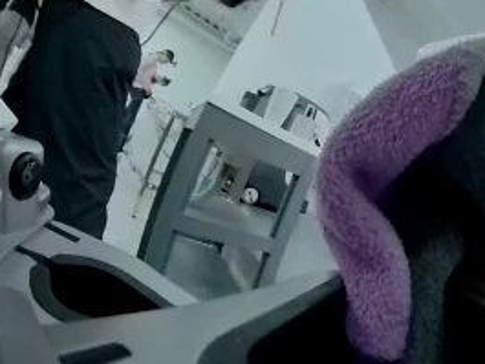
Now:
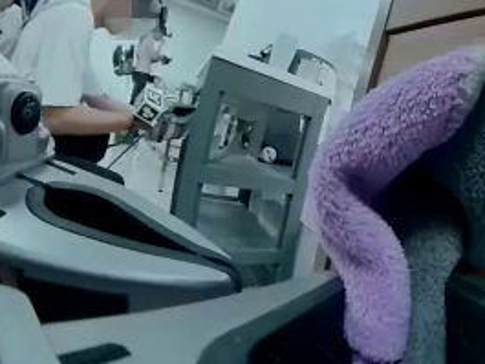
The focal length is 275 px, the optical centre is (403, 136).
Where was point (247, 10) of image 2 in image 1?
[253, 46]
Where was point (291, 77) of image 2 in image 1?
[284, 133]
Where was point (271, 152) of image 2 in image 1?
[253, 194]
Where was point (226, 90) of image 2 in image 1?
[215, 138]
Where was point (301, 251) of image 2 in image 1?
hidden
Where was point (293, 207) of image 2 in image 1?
[269, 264]
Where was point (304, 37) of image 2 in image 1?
[302, 86]
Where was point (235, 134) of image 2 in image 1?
[219, 177]
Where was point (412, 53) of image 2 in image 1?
hidden
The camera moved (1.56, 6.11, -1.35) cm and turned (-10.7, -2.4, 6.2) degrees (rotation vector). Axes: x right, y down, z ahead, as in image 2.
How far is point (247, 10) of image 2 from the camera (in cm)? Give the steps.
Same point in image 1: (253, 46)
Lens distortion: too large to triangulate
Estimated depth ≈ 265.7 cm
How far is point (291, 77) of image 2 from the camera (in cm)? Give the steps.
Same point in image 1: (284, 133)
Lens distortion: too large to triangulate
Estimated depth ≈ 80.4 cm
